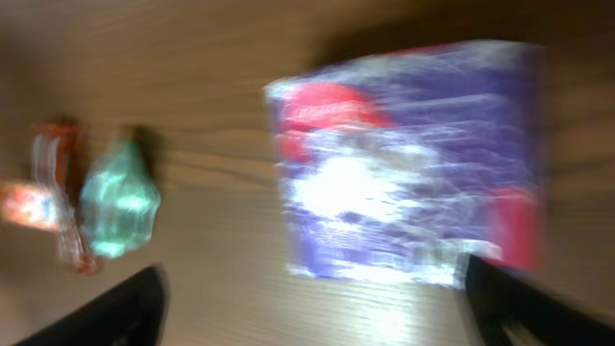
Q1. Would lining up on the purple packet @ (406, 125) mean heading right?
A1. Yes

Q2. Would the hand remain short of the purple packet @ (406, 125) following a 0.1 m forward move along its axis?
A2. No

